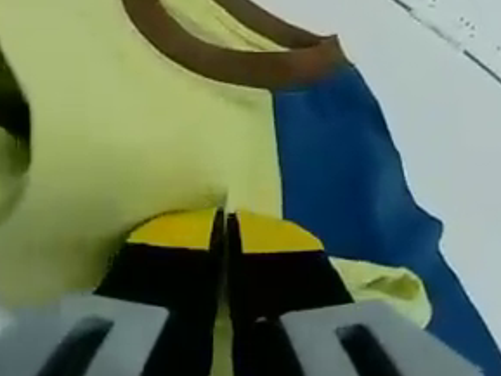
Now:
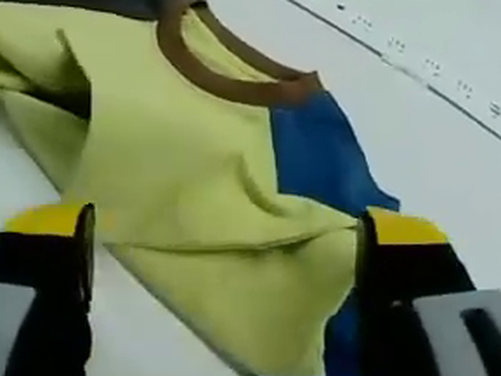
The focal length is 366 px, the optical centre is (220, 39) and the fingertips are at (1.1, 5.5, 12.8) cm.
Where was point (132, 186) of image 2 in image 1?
[79, 226]
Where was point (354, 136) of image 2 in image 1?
[386, 127]
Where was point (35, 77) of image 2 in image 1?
out of view
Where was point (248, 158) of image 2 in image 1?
[241, 167]
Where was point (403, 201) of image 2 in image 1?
[444, 220]
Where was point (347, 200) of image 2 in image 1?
[374, 227]
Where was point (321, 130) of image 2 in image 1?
[343, 121]
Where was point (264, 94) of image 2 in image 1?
[266, 69]
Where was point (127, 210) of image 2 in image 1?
[65, 261]
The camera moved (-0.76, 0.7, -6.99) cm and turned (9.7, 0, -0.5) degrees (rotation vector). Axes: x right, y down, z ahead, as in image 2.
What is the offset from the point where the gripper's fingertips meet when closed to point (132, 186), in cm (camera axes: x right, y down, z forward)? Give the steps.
In image 1: (79, 226)
Lens distortion: too large to triangulate
Depth ≈ 15.0 cm
Right of the camera ≈ -3.9 cm
Down from the camera ≈ 6.5 cm
From the fingertips = (right, down, depth) - fingertips = (-3.9, 6.5, 15.0) - (1.1, 5.5, 12.8) = (-5.0, 1.0, 2.2) cm
Is that point where the fingertips would close? no
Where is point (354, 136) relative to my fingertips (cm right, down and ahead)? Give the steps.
In image 1: (386, 127)
Lens distortion: significant, but it mostly cancels in the depth
With the camera's turn undone = (386, 127) rotated by (-9.7, 0, 0.5) degrees = (395, 198)
Parallax in y = 198 - 136 = 62 px
Pixels from centre = 198 - 39 = 159 px
Depth = (focal length · move down - pixels from centre · move ahead) / parallax = (366 · 0.7 - 159 · (-6.99)) / 62 = (256.2 - (-1111.41)) / 62 = 1367.61 / 62 = 22.1 cm
Right of the camera ≈ 8.7 cm
Down from the camera ≈ 6.3 cm
From the fingertips = (right, down, depth) - fingertips = (8.7, 6.3, 22.1) - (1.1, 5.5, 12.8) = (7.6, 0.8, 9.3) cm
Is that point where the fingertips would close? no
